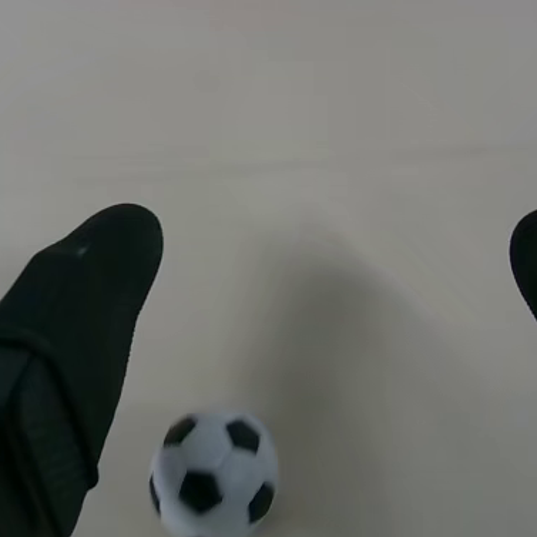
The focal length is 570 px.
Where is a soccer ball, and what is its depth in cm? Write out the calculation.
Location: (212, 479)
Edges: (150, 480), (277, 480)
Apparent size = 277 - 150 = 127 px
Actual size ≈ 2.2 cm
Distance from the camera = focal length · actual size / apparent size = 570 · 2.2 / 127 = 9.9 cm
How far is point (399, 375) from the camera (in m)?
0.12
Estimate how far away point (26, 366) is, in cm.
6.1
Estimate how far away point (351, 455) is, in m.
0.10
